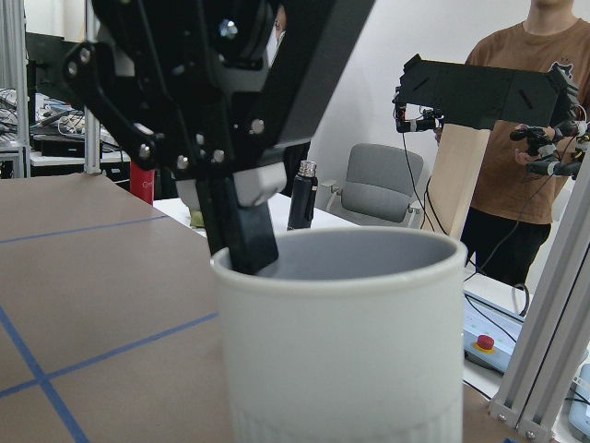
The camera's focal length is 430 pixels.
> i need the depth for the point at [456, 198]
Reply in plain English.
Roughly 115.1 centimeters from the viewpoint.
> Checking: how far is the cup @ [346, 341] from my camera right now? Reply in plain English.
Somewhere near 11.2 centimeters.
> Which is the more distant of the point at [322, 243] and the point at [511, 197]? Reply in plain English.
The point at [511, 197] is deeper.
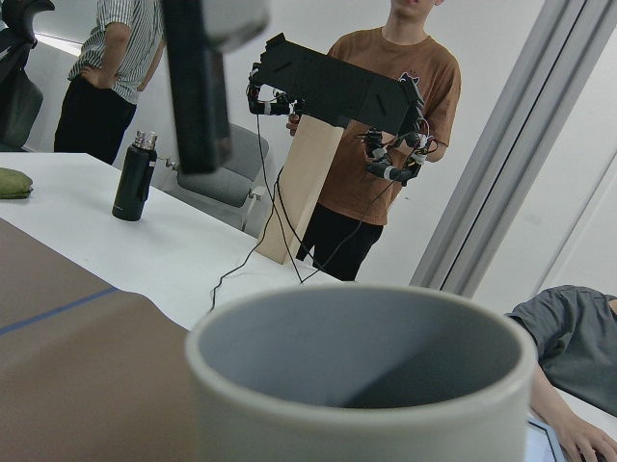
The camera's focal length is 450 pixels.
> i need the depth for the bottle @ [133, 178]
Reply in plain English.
Roughly 108.1 centimeters from the viewpoint.
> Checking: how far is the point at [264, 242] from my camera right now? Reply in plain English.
Somewhere near 121.6 centimeters.
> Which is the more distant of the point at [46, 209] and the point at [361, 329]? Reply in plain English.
The point at [46, 209] is deeper.
